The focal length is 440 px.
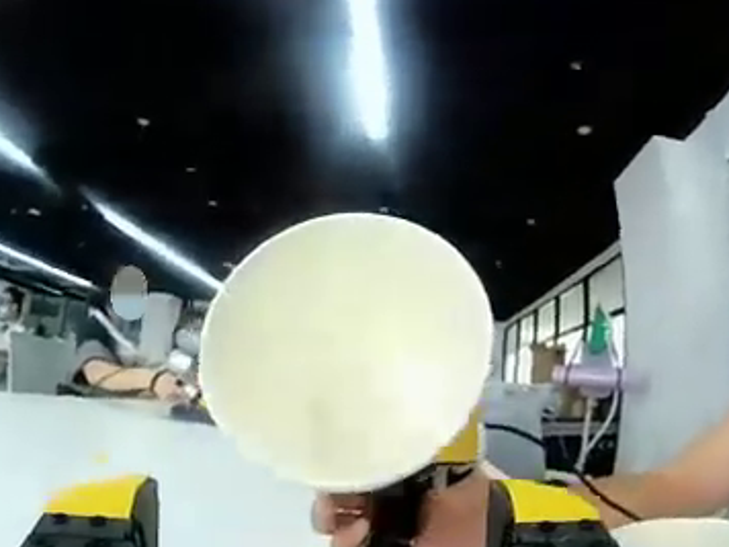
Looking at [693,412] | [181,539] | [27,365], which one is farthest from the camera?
[693,412]

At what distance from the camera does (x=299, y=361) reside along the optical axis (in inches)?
5.83

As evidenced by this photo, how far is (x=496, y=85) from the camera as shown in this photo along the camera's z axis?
2.496m

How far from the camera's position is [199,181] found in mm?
3723

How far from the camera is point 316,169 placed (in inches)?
138.74

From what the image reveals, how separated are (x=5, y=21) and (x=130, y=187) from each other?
2269 mm

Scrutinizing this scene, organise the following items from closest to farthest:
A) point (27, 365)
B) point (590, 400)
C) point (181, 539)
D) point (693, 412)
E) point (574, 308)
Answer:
point (181, 539)
point (27, 365)
point (693, 412)
point (590, 400)
point (574, 308)

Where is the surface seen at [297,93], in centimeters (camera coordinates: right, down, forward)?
(-42.3, -118.9, 267.5)

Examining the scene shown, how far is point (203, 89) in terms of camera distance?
2.609 metres

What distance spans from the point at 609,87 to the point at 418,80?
1.263 meters

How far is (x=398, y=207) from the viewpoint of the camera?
409.6cm

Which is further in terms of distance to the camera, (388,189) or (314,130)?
(388,189)

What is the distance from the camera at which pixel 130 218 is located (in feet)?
14.507

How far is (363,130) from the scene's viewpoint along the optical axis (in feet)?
9.945

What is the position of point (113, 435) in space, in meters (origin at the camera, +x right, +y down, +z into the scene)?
(-0.483, 0.313, 0.701)

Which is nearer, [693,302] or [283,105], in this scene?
[693,302]

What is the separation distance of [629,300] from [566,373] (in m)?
0.870

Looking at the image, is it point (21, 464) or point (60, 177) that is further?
point (60, 177)

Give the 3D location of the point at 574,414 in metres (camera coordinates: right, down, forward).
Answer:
(1.633, 1.065, 2.954)

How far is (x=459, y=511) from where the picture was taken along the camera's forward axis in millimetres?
237

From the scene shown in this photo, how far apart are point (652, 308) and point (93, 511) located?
3.254 metres

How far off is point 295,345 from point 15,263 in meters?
6.435

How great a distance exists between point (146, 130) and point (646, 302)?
3969mm
